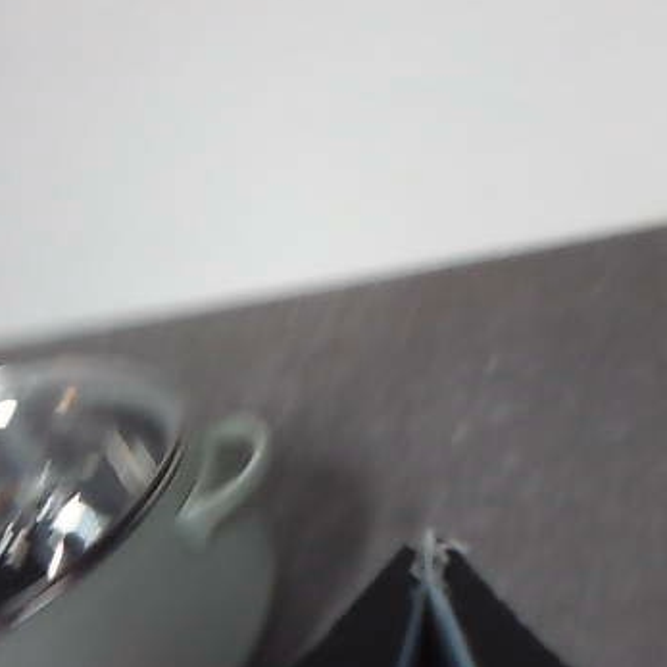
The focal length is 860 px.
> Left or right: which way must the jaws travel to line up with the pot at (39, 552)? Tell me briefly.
The pot? left.
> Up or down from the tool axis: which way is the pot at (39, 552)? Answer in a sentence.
It's down in the gripper's frame.
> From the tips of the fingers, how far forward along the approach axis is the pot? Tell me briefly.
Still 33.0 cm.
